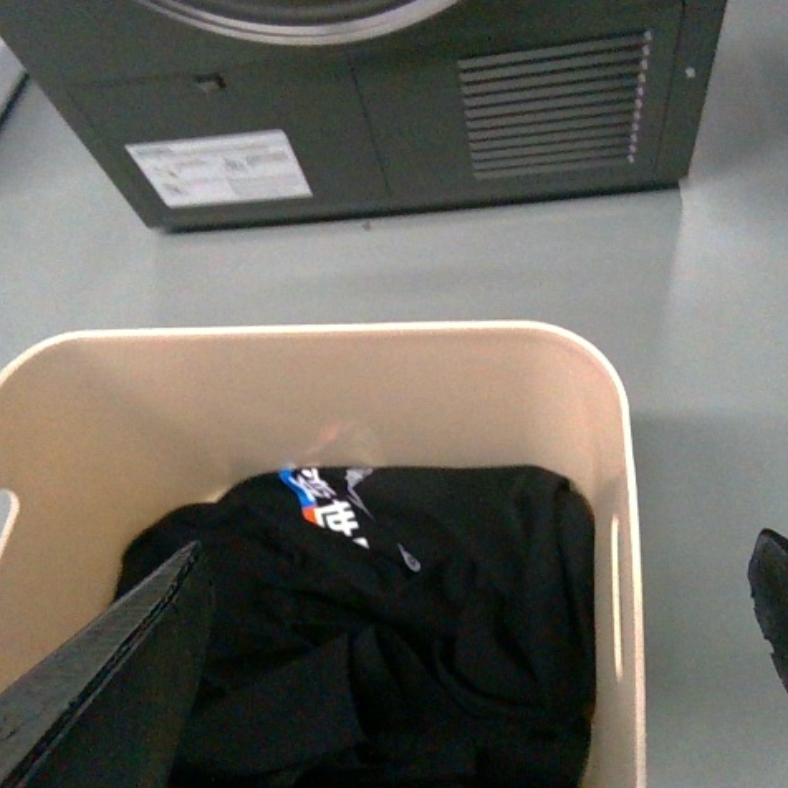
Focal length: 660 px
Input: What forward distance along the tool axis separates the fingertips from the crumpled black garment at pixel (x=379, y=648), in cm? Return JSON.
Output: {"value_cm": 20.7}
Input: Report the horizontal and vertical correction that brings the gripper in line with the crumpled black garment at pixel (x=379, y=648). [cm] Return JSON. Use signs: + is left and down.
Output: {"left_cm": 2.8, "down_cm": 27.1}
